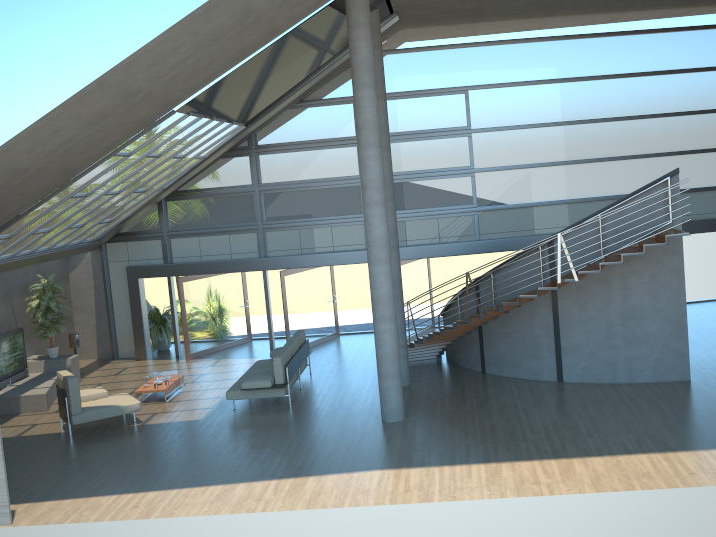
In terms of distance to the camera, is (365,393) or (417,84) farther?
(417,84)

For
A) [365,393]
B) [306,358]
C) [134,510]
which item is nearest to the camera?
[134,510]

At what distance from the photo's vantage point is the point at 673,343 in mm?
15003

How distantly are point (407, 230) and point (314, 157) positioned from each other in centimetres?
271

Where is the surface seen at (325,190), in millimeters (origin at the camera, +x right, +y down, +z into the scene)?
(-742, -1792, 20346)

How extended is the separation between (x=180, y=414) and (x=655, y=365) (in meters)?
8.38

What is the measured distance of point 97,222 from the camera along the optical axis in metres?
19.1

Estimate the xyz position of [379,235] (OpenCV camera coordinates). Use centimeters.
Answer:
(34, -52, 1396)

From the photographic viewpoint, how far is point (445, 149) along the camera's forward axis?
65.6ft

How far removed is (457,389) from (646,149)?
8101mm

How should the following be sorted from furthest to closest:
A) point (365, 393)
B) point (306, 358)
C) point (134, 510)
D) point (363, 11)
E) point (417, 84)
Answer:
point (417, 84) > point (306, 358) > point (365, 393) > point (363, 11) > point (134, 510)

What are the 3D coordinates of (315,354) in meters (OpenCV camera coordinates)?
(-0.96, 1.96, 20.34)

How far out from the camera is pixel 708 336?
18380 millimetres

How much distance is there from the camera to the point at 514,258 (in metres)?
16.0

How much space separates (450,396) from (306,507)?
515 cm

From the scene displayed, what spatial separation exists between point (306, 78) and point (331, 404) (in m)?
6.71

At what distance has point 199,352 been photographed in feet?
69.9

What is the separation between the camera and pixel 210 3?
10.4 meters

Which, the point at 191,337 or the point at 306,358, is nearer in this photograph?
the point at 306,358

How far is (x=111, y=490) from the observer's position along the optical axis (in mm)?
12267

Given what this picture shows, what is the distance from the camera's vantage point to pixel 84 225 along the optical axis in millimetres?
18303

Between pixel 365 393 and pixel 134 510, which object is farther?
pixel 365 393

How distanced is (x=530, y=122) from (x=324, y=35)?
6464 mm
